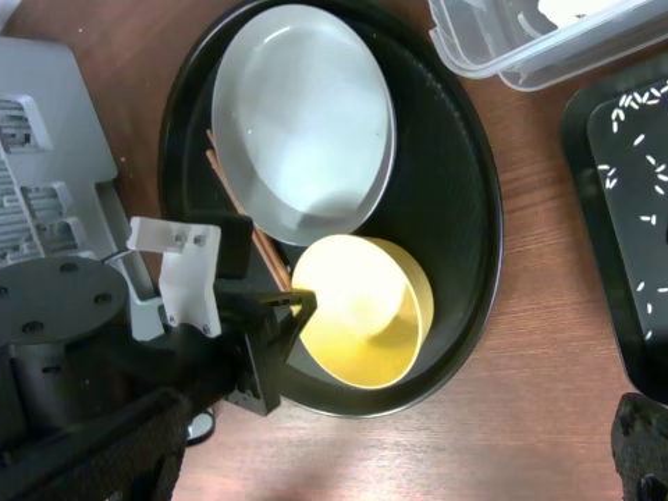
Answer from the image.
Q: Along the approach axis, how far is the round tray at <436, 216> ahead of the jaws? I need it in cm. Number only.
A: 24.7
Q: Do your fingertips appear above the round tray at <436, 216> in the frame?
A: no
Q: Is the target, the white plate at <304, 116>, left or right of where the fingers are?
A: left
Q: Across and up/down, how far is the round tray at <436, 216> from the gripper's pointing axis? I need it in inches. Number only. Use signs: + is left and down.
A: [-1.1, 1.8]
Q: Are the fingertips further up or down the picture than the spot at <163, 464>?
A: up
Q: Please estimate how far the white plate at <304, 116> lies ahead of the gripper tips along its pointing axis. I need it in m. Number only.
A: 0.316
